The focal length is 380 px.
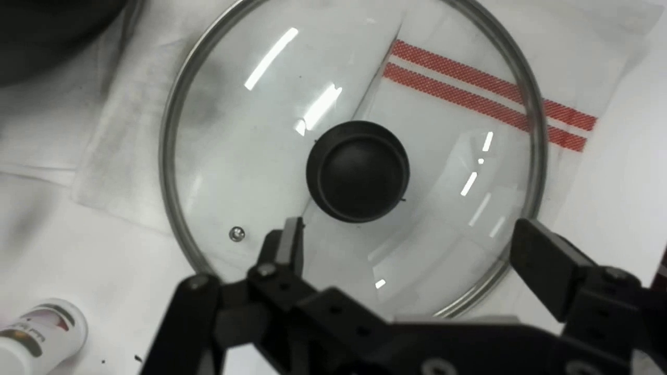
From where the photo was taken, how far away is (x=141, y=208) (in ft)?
0.850

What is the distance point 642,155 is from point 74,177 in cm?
38.2

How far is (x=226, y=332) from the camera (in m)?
0.110

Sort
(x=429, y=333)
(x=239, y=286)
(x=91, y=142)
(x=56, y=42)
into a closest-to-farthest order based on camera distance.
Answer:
(x=429, y=333) < (x=239, y=286) < (x=56, y=42) < (x=91, y=142)

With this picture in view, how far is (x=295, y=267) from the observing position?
125 millimetres

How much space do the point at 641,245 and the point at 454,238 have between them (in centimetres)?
13.4

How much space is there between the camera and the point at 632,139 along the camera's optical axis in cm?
25.7

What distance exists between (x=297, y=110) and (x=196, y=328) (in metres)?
0.179

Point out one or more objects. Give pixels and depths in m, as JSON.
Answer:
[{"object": "pot", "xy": [47, 36], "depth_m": 0.210}]

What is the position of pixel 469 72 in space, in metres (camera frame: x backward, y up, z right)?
(-0.246, 0.076, 0.086)

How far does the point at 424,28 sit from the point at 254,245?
18.0 cm

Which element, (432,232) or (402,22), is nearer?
(402,22)

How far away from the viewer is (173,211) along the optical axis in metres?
0.252

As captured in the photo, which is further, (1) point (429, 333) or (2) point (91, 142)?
(2) point (91, 142)

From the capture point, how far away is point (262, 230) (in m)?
0.260

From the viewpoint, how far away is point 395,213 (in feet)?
0.857

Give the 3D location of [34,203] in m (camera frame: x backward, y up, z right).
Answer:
(-0.259, -0.010, -0.204)

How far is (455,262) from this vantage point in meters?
0.268
